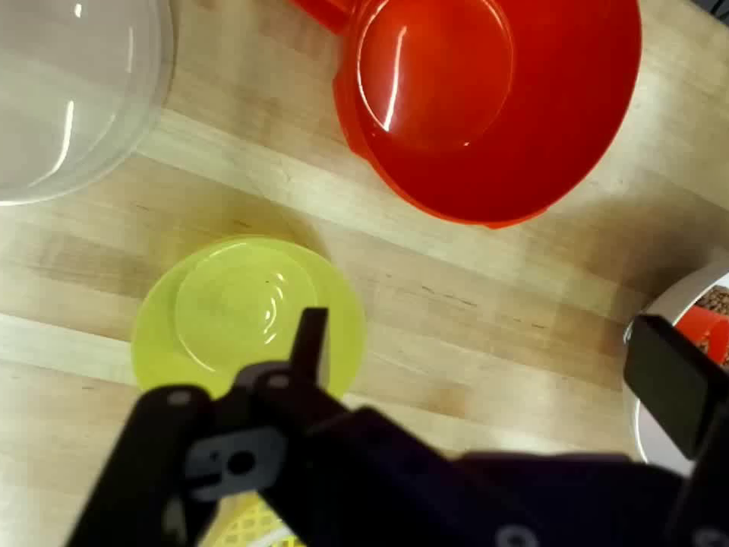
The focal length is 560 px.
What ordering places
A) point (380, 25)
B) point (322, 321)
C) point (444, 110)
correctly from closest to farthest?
1. point (322, 321)
2. point (380, 25)
3. point (444, 110)

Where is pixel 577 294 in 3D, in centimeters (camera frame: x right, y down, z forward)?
(15.0, 1.5, 38.8)

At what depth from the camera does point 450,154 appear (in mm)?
325

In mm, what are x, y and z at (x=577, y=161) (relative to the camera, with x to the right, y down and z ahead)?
(105, -55, 271)

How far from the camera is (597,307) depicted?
0.396 metres

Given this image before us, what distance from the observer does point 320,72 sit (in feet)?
0.964

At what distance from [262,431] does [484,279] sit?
27.3 cm

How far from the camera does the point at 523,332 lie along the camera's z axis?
1.270 ft

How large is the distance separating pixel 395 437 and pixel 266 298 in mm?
246

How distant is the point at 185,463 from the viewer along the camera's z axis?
0.097 m

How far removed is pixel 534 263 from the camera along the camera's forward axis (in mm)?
370

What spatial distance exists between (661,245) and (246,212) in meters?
0.290

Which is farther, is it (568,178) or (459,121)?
(459,121)

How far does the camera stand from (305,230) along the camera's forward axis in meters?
0.322

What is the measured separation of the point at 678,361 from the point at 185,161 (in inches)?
9.66

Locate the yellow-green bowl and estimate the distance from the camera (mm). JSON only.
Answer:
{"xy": [235, 296], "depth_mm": 324}

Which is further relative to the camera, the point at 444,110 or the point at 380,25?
the point at 444,110

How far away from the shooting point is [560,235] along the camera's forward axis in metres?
0.368
